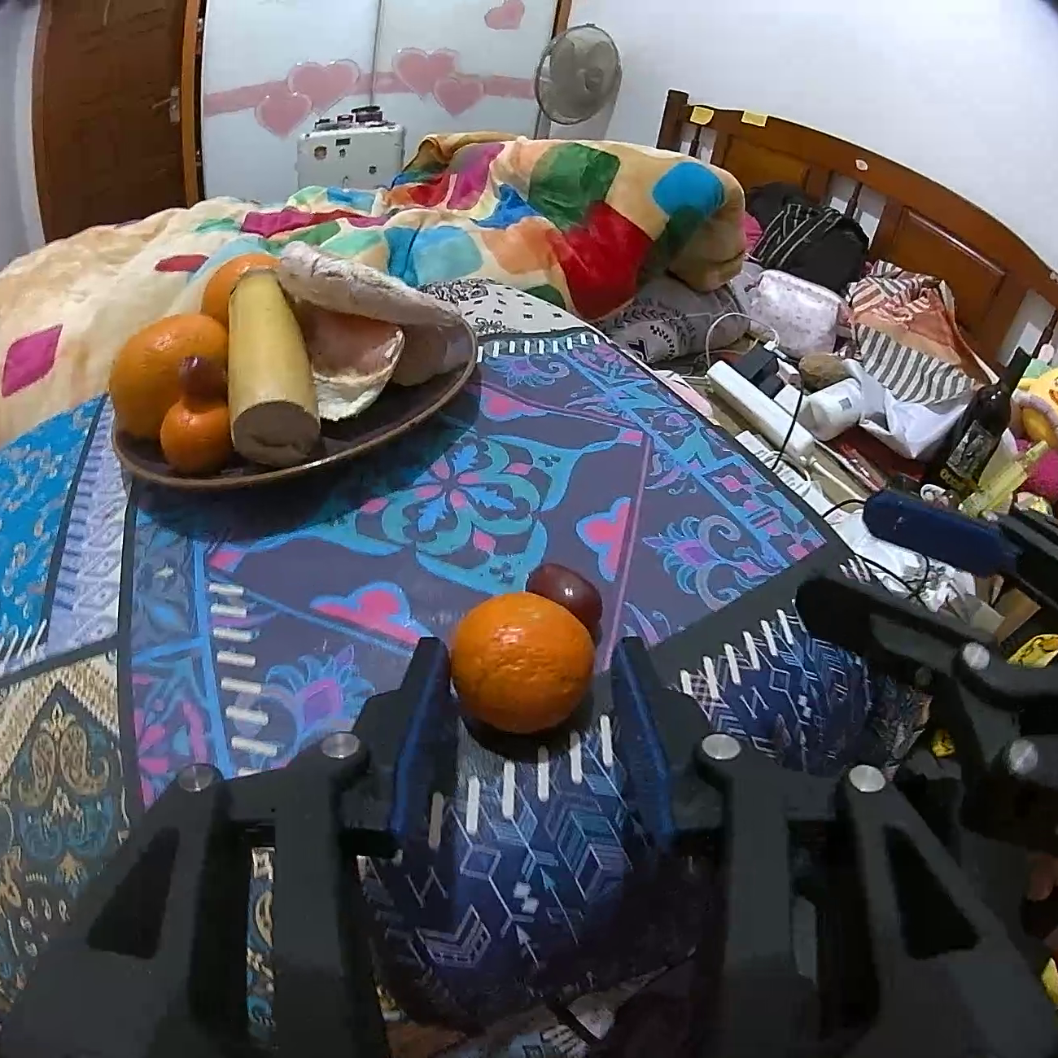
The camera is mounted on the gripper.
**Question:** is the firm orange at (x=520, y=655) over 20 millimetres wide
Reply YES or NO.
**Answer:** YES.

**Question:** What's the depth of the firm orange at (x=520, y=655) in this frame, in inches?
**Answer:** Roughly 4.4 inches.

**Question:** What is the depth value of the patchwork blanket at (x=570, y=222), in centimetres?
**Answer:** Roughly 62.0 centimetres.

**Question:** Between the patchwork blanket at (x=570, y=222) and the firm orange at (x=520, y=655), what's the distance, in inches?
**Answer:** Roughly 27.1 inches.

